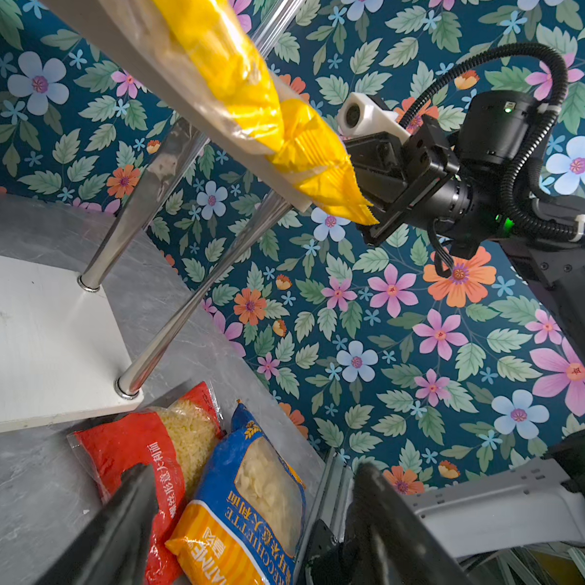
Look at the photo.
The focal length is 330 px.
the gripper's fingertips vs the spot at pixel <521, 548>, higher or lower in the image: higher
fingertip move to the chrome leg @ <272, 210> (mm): right 16, up 21 and forward 233
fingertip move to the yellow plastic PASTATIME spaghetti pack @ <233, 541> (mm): left 23, down 280 and forward 137
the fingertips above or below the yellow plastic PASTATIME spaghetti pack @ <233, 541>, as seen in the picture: above
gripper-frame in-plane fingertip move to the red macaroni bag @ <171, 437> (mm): left 102 and down 233
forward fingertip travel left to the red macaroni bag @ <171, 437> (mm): 222
